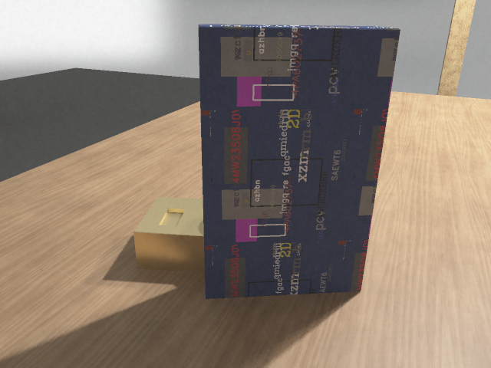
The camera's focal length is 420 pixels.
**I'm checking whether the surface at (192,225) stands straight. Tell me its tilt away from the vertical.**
90°

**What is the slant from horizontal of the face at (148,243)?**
90°

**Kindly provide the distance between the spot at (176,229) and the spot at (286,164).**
14 cm

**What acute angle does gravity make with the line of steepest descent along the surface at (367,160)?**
0°

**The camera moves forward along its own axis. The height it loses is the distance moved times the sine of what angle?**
23°

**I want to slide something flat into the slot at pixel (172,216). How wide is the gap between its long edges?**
2 cm

